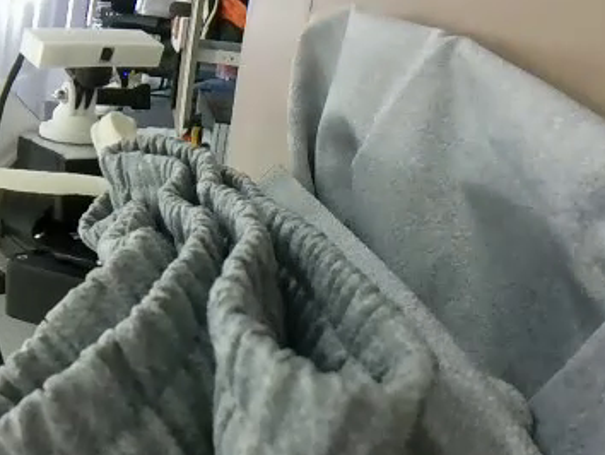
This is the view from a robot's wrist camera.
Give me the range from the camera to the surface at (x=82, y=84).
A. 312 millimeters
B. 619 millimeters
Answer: A.
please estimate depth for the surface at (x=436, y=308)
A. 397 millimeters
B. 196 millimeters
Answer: B.
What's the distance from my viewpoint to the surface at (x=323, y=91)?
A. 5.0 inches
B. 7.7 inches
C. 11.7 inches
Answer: C.
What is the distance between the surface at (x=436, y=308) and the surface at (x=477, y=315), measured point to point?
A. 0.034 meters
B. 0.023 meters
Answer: B.
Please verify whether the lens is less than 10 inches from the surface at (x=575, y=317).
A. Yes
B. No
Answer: A.
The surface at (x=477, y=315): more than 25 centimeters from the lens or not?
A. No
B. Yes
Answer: A.
